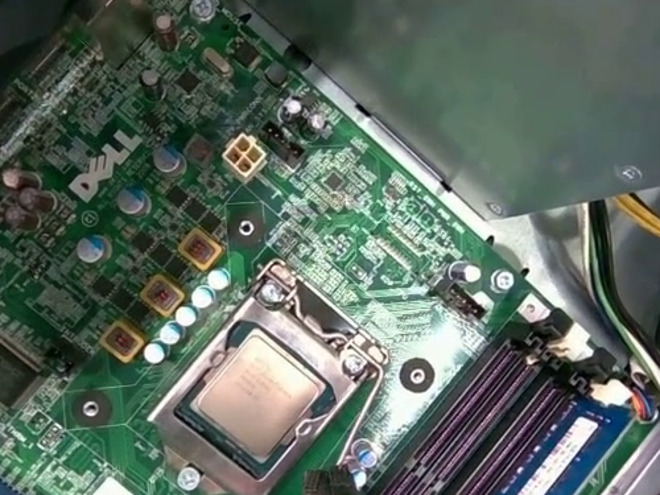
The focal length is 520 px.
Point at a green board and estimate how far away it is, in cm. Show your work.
Pixel: (347, 219)
Endpoints: (13, 486), (342, 113)
Size in the image = √((342 − 13)² + (486 − 113)²) = 497 px
Physical size ≈ 15.9 cm
Depth = focal length × physical size / size in the image = 520 × 15.9 / 497 = 16.6 cm
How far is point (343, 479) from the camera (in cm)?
13.9
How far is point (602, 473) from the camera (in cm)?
18.5
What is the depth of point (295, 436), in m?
0.168
